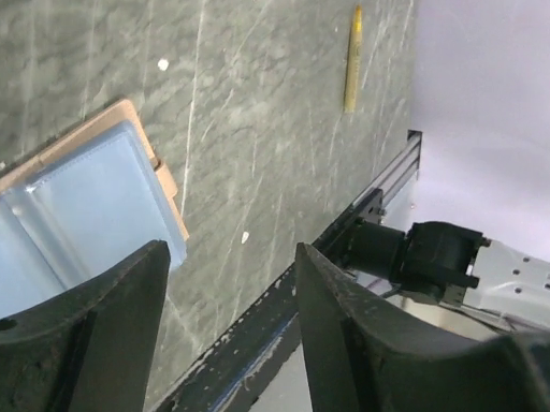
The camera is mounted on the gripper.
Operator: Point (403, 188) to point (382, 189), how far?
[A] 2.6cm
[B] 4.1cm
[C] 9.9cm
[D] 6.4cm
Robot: C
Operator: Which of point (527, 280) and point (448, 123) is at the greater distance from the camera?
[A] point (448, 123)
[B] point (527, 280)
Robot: A
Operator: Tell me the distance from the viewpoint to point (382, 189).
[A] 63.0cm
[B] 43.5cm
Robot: A
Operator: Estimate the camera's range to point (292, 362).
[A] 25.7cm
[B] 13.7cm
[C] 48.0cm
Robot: C
